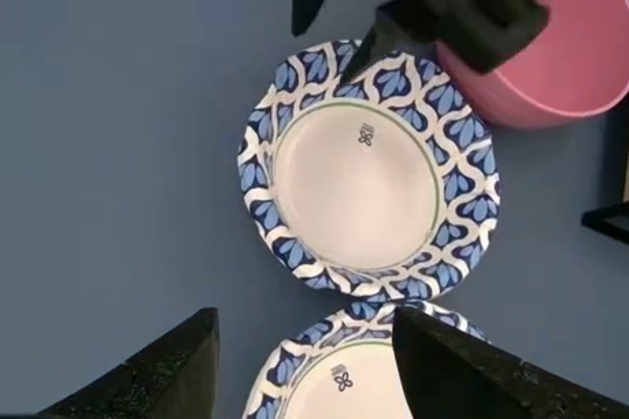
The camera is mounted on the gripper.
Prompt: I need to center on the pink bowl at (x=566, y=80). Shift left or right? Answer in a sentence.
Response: I'm going with right.

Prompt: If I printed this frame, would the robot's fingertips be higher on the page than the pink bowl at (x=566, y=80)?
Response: No.

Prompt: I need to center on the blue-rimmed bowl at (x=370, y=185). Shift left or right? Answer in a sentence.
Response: I'm going with right.

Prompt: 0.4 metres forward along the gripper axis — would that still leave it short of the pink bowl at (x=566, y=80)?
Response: no

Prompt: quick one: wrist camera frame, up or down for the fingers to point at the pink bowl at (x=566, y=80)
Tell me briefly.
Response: In the picture, up.

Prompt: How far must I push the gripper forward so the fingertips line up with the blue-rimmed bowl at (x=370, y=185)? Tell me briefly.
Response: Approx. 0.239 metres.

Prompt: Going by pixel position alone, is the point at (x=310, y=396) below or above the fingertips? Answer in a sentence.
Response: The point at (x=310, y=396) appears below the fingertips in the picture.

